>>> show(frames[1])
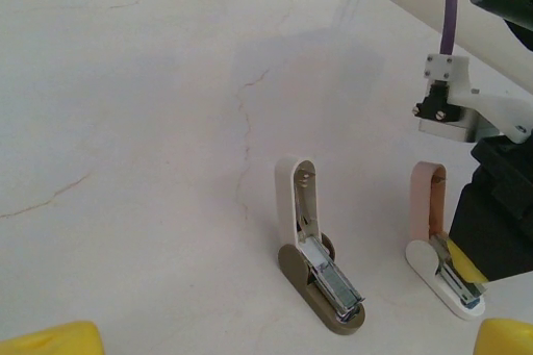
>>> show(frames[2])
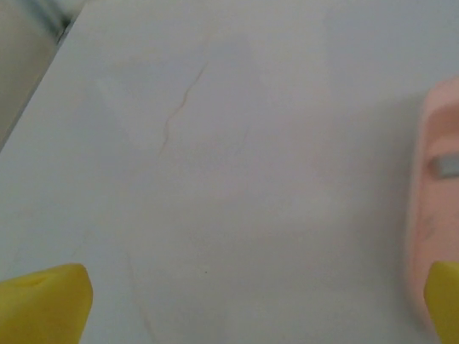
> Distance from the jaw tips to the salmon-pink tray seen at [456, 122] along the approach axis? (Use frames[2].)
Around 117 millimetres forward.
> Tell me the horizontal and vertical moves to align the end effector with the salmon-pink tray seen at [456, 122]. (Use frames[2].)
Move 119 millimetres to the right and 5 millimetres up.
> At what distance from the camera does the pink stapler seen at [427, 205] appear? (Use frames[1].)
Close to 279 millimetres.
